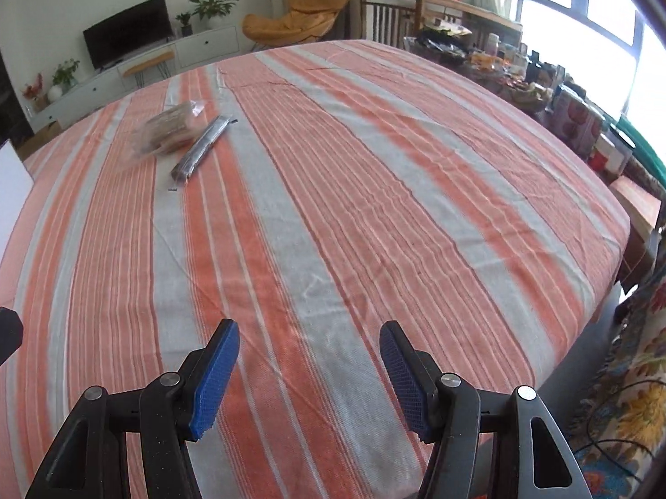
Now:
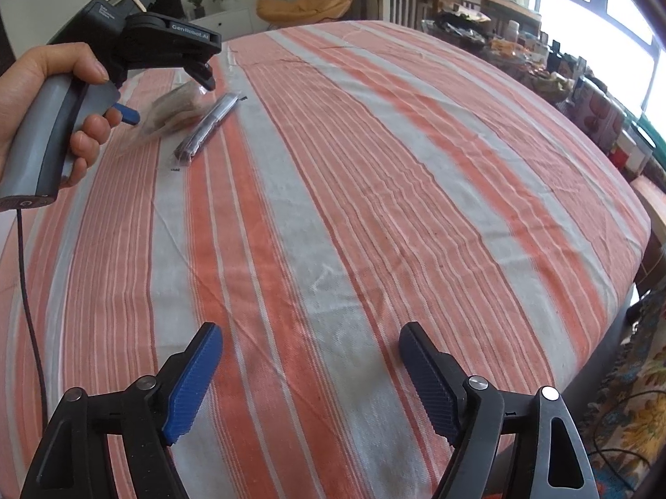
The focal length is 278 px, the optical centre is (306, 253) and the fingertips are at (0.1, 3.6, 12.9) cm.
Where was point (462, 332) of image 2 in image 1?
[441, 330]
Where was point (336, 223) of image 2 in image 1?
[323, 237]
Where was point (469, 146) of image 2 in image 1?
[446, 162]
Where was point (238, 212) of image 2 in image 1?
[233, 228]
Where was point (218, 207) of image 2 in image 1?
[214, 224]
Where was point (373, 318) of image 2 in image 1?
[358, 320]
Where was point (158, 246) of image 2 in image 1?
[159, 260]
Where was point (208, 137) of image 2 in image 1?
[202, 159]
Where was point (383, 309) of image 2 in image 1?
[367, 312]
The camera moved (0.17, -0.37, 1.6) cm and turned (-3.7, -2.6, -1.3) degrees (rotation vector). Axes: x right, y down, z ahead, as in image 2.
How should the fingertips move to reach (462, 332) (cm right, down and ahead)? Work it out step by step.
Match in image 1: (441, 330)
Lens distortion: too large to triangulate
Estimated depth: about 11.3 cm
Right of the camera: about 7.4 cm
Down from the camera: about 3.8 cm
From the fingertips = (right, down, depth) - fingertips = (7.4, 3.8, 11.3) - (0.1, 3.6, 12.9) = (7.3, 0.2, -1.6) cm
Is that point where the fingertips would close? no
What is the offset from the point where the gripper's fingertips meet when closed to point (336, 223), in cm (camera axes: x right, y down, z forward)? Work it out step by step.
Match in image 1: (323, 237)
Lens distortion: small
With the camera's turn undone = (323, 237) rotated by (3.7, 2.6, 1.3) degrees = (336, 219)
Parallax in y = 219 - 223 = -4 px, too small to triangulate
Estimated depth: about 15.4 cm
Right of the camera = (x - centre x) * depth / focal length = (336 - 306) * 15.4 / 278 = 1.7 cm
Down from the camera = (y - centre y) * depth / focal length = (223 - 253) * 15.4 / 278 = -1.7 cm
From the fingertips = (right, down, depth) - fingertips = (1.7, -1.7, 15.4) - (0.1, 3.6, 12.9) = (1.6, -5.3, 2.5) cm
Is that point where the fingertips would close? no
